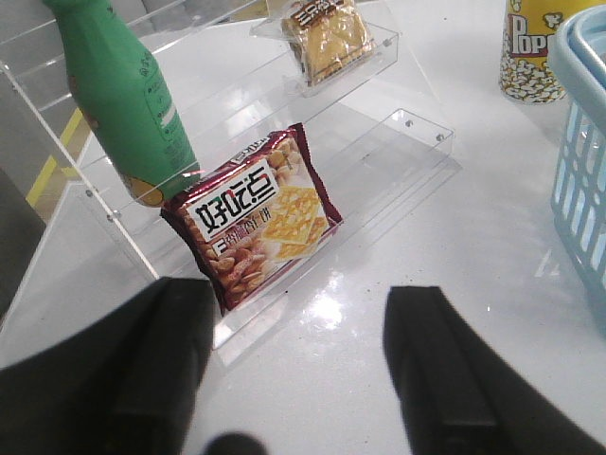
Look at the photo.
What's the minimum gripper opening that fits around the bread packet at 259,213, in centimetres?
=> 13.6 centimetres
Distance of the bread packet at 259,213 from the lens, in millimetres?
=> 405 millimetres
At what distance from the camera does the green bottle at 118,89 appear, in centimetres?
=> 32.9 centimetres
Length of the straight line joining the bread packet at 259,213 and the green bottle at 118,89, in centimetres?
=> 14.9 centimetres
